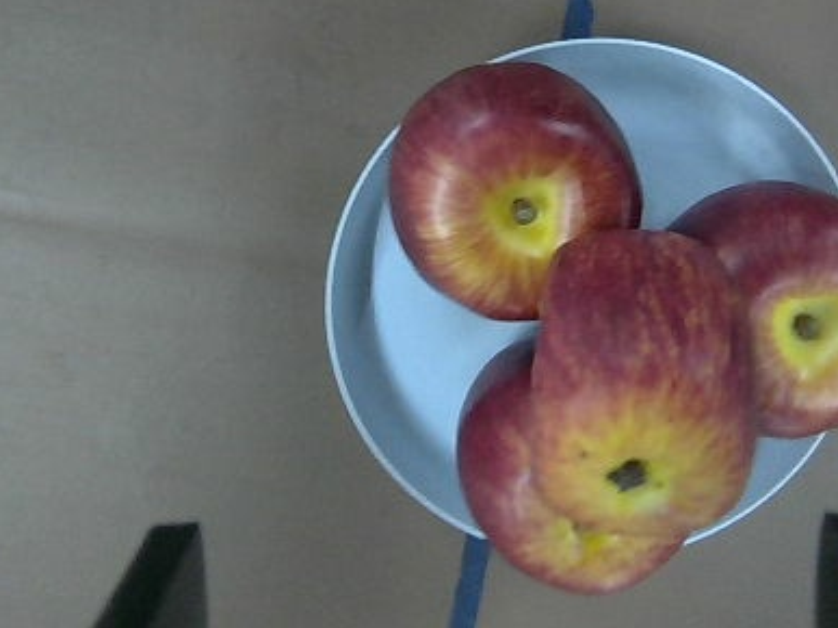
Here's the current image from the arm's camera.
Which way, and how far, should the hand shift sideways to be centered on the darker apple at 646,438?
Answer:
Right by 3.6 centimetres
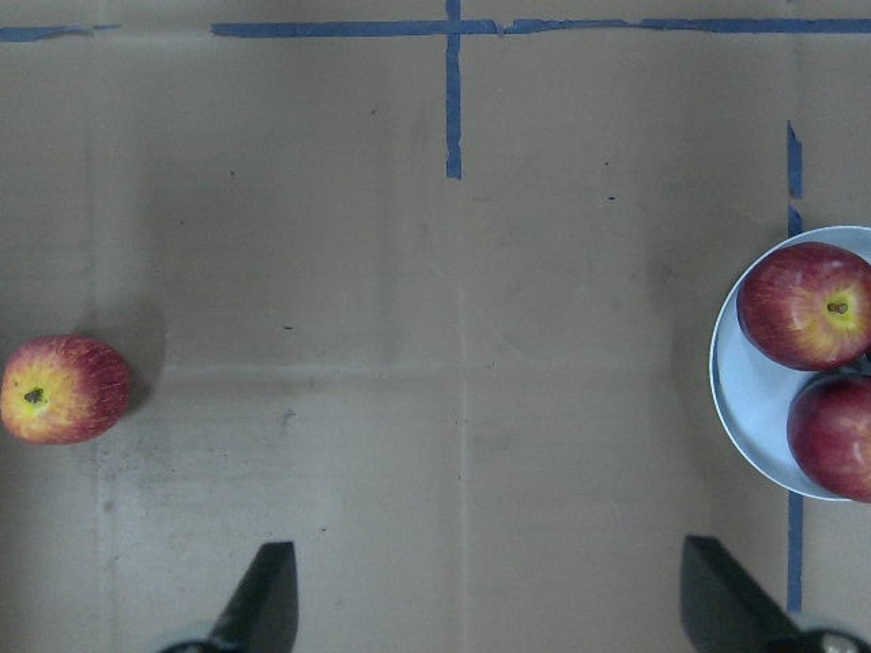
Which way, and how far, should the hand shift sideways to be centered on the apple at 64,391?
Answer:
Left by 24.1 centimetres
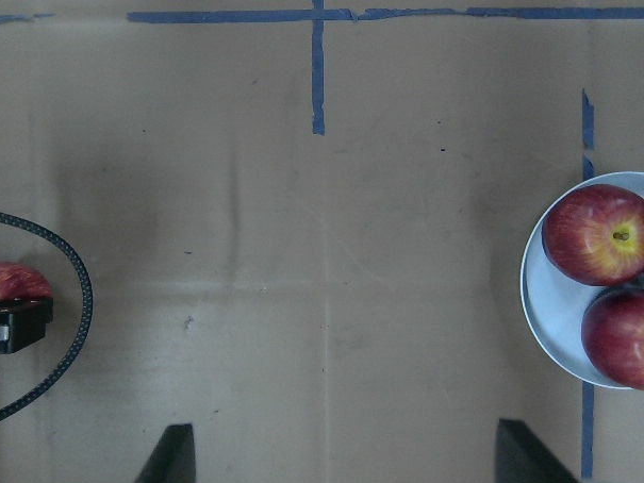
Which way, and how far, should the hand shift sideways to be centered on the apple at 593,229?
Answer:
Right by 19.7 centimetres
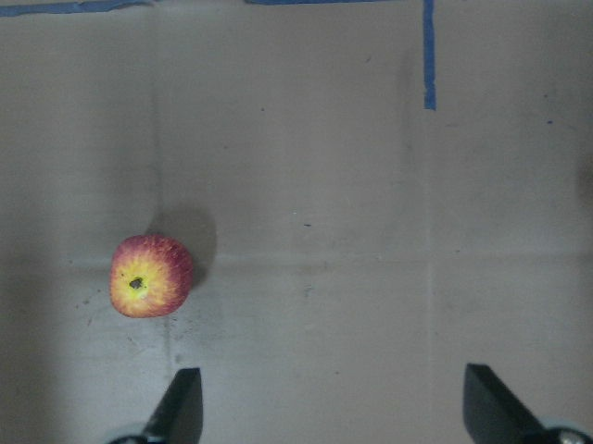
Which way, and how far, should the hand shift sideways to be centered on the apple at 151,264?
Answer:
Left by 12.4 centimetres
